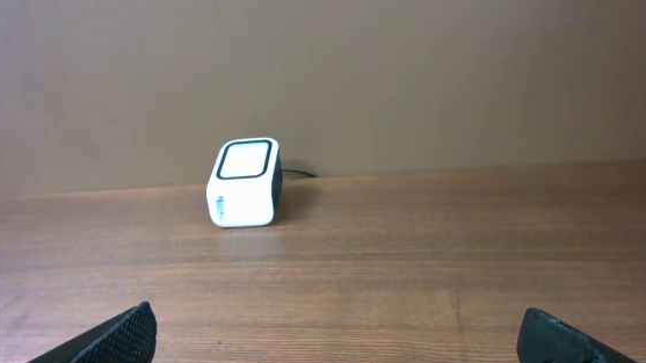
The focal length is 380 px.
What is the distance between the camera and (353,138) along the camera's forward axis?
61.5 centimetres

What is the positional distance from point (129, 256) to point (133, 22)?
348mm

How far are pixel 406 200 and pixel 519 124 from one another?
0.22 m

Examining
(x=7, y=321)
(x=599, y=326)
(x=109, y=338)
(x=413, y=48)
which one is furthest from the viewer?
(x=413, y=48)

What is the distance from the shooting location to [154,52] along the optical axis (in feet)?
1.94

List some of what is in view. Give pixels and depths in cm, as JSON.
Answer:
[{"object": "brown wall", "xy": [434, 62], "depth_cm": 55.0}]

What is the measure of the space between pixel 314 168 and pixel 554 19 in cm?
41.5

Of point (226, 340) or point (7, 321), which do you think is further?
point (7, 321)

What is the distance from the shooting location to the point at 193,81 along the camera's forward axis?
0.60m

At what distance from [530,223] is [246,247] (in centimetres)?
35.3

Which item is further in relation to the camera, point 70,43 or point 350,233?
point 70,43

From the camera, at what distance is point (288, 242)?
472mm

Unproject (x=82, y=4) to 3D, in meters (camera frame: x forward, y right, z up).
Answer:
(0.571, -0.356, 0.263)

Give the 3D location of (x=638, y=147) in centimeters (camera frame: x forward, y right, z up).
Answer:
(56.8, 49.6, 5.3)

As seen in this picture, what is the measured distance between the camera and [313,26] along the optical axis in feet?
1.80

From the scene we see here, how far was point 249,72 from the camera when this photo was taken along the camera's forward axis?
58.8 cm

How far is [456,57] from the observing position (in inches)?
21.38

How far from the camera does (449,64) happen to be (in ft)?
1.80
